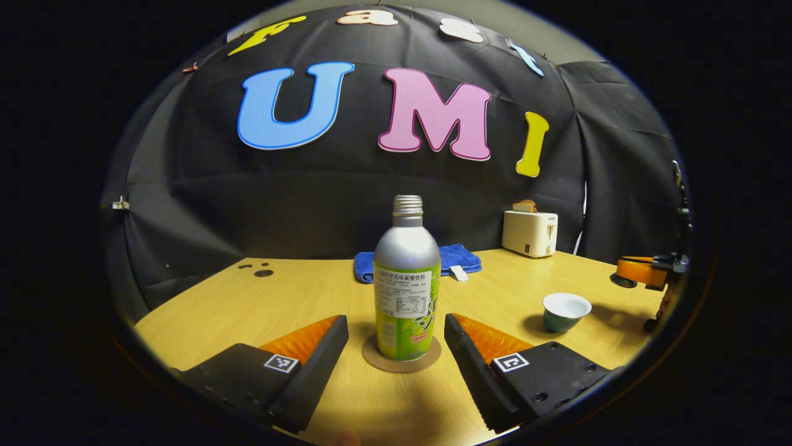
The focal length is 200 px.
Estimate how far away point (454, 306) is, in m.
0.302
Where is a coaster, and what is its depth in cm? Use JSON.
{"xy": [401, 359], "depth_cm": 16.4}
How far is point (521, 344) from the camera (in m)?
0.077
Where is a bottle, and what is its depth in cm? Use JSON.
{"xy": [406, 292], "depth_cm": 15.1}
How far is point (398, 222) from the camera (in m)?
0.165
